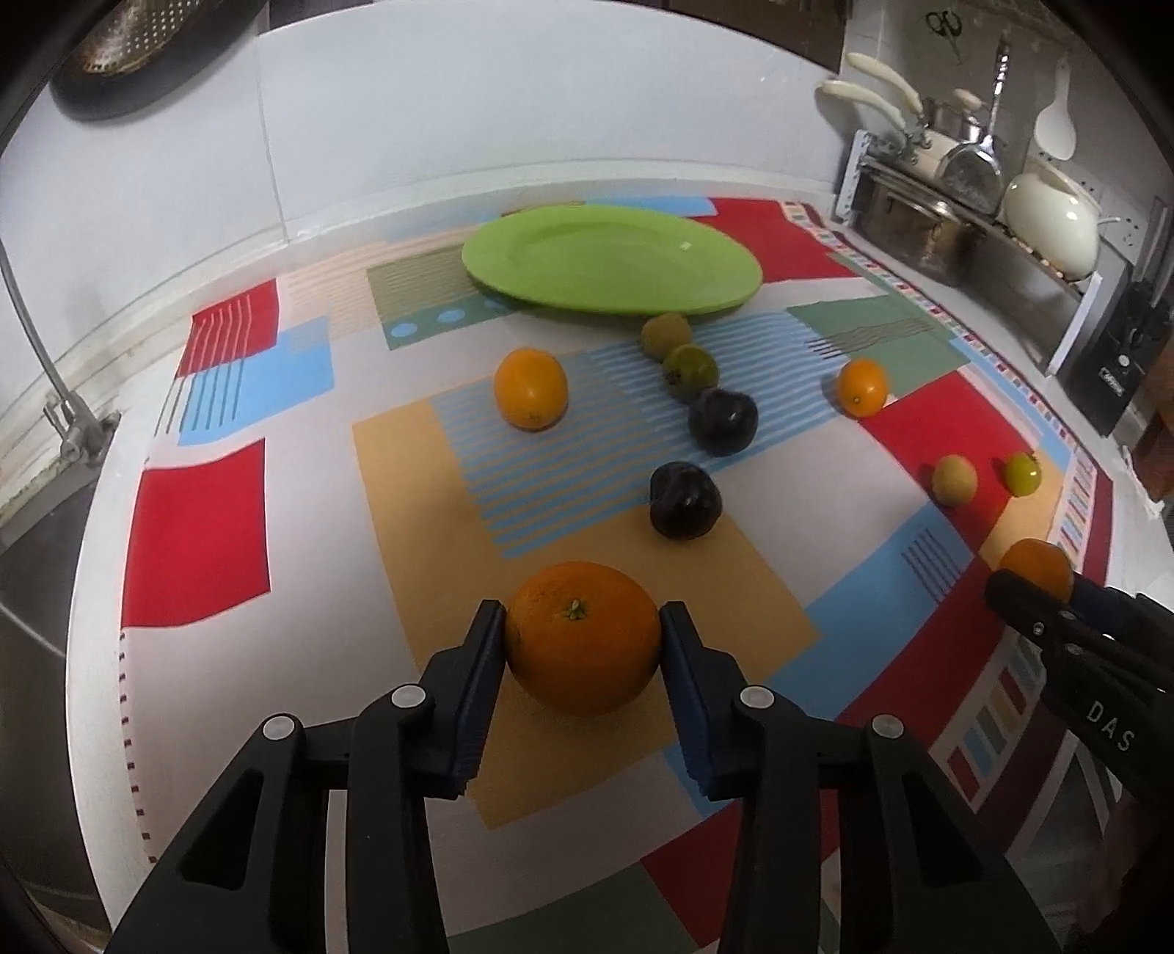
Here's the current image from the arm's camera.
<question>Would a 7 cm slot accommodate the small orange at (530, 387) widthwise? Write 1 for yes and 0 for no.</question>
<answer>1</answer>
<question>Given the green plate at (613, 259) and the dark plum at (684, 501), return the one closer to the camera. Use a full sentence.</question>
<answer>Of the two, the green plate at (613, 259) and the dark plum at (684, 501), the one nearest the camera is the dark plum.</answer>
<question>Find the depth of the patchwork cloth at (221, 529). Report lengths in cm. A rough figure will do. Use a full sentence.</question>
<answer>From the lens, the patchwork cloth at (221, 529) is about 15 cm away.</answer>
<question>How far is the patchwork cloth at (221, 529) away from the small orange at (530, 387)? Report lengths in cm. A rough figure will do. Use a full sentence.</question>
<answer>In the real scene, the patchwork cloth at (221, 529) and the small orange at (530, 387) are separated by 15 cm, point to point.</answer>
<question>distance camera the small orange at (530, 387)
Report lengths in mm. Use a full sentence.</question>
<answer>Relative to the camera, the small orange at (530, 387) sits at a depth of 178 mm.</answer>
